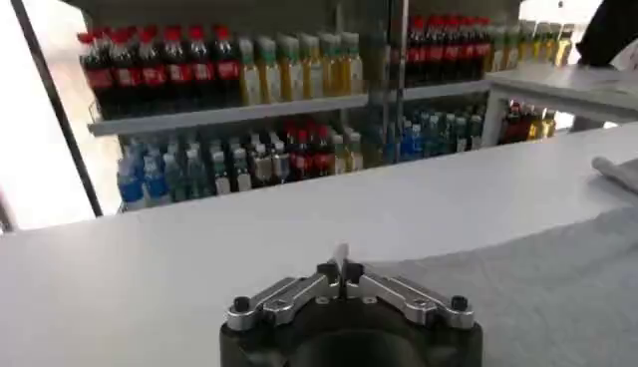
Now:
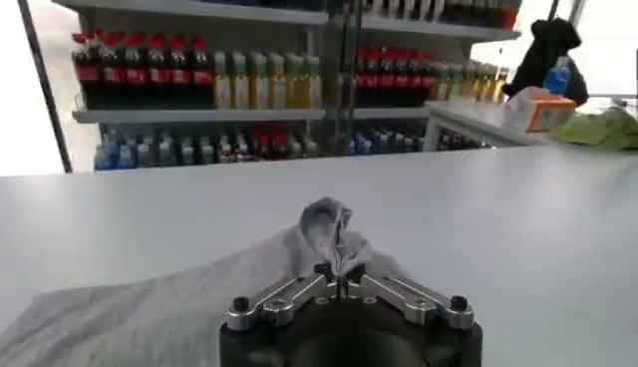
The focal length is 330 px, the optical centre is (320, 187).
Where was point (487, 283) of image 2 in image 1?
out of view
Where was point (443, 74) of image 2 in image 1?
[498, 39]
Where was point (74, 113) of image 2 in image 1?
[89, 125]
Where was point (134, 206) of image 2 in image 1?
[195, 276]
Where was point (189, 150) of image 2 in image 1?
[220, 155]
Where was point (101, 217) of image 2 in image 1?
[147, 307]
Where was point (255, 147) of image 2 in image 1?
[292, 144]
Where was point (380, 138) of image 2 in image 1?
[429, 120]
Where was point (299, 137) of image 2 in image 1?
[339, 128]
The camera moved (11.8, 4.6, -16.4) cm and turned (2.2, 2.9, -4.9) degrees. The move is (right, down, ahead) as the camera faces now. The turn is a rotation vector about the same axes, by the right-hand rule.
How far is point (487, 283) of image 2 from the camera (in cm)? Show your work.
Match in image 1: out of view, so can't triangulate
Depth by eye ≈ 32.2 cm
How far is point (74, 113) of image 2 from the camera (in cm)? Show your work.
Match in image 1: (89, 125)
Lens distortion: small
With the camera's turn undone = (89, 125) rotated by (-2.2, -2.9, 4.9) degrees = (71, 115)
Parallax in x = 71 − 74 = -3 px, too small to triangulate
Depth by eye ≈ 108.3 cm
